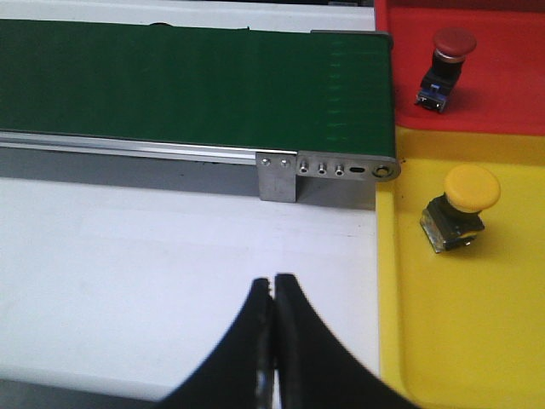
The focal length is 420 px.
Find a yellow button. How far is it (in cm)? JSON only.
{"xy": [472, 187], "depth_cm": 29.6}
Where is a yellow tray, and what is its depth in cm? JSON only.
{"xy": [462, 310], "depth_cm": 32.4}
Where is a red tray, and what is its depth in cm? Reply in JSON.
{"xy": [498, 94], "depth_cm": 45.0}
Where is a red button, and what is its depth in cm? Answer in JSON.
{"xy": [455, 42], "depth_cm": 38.2}
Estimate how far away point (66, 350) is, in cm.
32.1
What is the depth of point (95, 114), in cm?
36.2
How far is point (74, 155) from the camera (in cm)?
43.1
